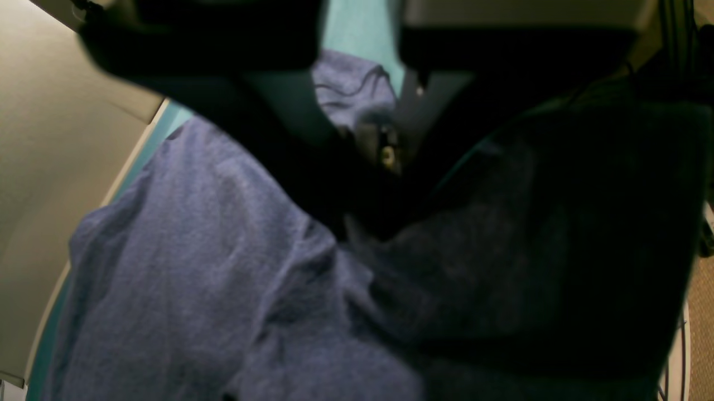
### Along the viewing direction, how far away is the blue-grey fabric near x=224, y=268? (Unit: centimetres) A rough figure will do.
Seen from the camera, the blue-grey fabric near x=224, y=268 lies at a depth of 18 centimetres.

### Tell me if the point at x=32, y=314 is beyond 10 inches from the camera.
yep

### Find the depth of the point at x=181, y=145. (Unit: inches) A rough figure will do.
The estimated depth of the point at x=181, y=145 from the camera is 15 inches.

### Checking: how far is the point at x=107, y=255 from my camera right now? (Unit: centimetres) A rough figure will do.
In camera coordinates, the point at x=107, y=255 has a depth of 35 centimetres.

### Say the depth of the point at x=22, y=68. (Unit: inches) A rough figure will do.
The point at x=22, y=68 appears at a camera distance of 21 inches.

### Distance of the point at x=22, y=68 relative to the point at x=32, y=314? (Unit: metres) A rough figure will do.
The point at x=32, y=314 and the point at x=22, y=68 are 0.45 metres apart.

